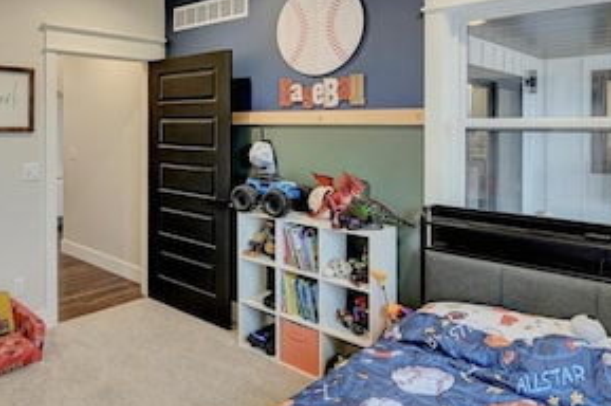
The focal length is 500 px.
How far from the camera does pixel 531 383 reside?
2.14m

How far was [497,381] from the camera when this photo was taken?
2203mm

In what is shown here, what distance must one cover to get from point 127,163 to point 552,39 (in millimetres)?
3271

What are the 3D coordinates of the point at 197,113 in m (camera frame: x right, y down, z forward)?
(-0.81, -0.66, 3.57)

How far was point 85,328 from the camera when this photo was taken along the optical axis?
134 inches

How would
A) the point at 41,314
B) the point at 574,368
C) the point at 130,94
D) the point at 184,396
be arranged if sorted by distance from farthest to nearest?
the point at 130,94
the point at 41,314
the point at 184,396
the point at 574,368

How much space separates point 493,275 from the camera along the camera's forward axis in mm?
2750

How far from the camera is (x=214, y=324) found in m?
3.73

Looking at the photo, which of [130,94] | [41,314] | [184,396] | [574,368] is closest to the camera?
[574,368]

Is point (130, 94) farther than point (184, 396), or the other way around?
point (130, 94)

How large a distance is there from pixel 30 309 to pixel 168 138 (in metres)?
1.58

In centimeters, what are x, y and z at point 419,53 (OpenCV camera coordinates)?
(57, -84, 293)

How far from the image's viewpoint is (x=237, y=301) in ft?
11.7

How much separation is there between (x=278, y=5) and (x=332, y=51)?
549mm

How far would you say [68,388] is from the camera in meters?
2.66

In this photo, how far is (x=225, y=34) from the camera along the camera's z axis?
364cm

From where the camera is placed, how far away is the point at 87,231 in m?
4.93

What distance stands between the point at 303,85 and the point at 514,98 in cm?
116

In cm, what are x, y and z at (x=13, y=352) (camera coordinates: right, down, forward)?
(-168, 87, 270)

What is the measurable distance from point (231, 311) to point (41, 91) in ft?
6.83

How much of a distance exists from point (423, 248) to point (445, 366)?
2.67 ft
